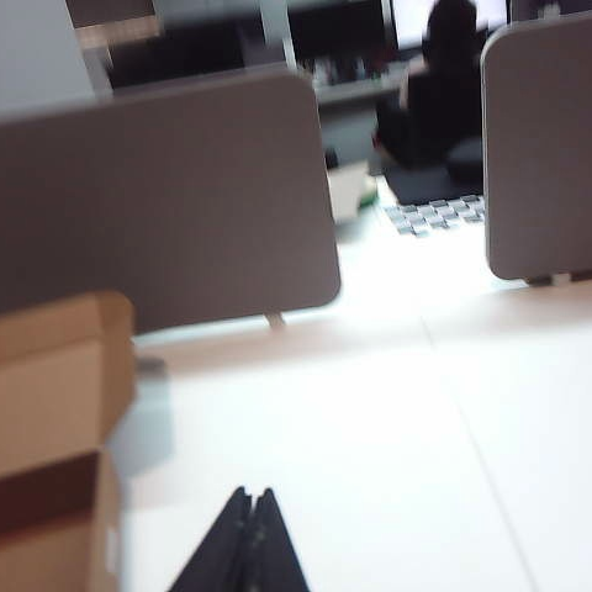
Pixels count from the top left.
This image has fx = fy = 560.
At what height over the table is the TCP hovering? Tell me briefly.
The tool tip's height over the table is 307 millimetres.
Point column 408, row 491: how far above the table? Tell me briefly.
Relative to the table, the height of point column 408, row 491 is 0 millimetres.
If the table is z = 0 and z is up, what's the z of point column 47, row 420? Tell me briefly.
Relative to the table, the height of point column 47, row 420 is 66 millimetres.
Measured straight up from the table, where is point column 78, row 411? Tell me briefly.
Relative to the table, the height of point column 78, row 411 is 66 millimetres.
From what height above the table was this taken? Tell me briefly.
The camera is 381 millimetres above the table.
